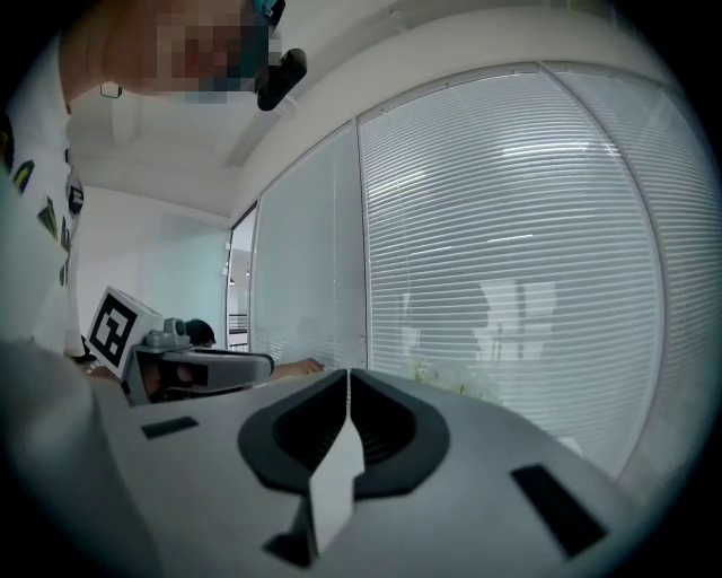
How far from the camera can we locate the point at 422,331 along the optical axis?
1.750 ft

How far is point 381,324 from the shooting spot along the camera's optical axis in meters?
0.62

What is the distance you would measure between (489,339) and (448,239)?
33.0 centimetres

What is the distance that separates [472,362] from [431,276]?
30.0cm

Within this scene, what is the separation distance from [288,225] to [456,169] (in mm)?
962

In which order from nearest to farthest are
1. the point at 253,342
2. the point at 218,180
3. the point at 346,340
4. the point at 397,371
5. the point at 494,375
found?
the point at 494,375 < the point at 397,371 < the point at 346,340 < the point at 253,342 < the point at 218,180

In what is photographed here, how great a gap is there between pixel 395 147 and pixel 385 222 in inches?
14.94

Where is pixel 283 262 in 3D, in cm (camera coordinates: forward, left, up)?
(100.5, 47.0, 14.8)

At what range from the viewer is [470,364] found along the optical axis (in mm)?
435

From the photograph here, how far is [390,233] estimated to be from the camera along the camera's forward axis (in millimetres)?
627

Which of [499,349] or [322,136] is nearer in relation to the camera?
[499,349]

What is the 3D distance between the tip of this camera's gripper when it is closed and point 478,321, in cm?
49.1

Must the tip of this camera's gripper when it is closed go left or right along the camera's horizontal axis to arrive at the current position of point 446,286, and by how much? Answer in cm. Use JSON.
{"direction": "right", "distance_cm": 28.0}

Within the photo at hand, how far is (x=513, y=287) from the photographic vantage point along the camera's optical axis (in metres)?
0.39

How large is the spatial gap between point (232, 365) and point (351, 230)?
2.272ft

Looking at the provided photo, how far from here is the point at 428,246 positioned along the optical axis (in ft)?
1.78

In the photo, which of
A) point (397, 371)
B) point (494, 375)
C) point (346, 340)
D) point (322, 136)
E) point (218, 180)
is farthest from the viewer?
point (218, 180)

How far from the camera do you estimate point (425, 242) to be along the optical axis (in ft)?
1.80

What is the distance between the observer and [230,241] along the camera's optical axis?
72.32 inches

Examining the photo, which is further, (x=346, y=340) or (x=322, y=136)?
(x=322, y=136)

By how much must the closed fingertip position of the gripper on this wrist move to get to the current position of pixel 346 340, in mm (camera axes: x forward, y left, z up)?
(594, 46, -176)

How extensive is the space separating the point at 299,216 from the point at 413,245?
0.73m

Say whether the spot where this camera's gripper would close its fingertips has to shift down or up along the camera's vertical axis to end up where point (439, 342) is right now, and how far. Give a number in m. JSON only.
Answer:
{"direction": "down", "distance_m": 0.126}

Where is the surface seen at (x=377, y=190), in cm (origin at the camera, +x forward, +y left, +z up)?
(67.4, -7.7, 41.3)

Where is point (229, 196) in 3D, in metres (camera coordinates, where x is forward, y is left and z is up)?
(1.879, 1.808, 1.245)

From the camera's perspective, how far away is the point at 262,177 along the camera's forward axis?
1.37m

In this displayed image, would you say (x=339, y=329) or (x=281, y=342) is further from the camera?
(x=281, y=342)
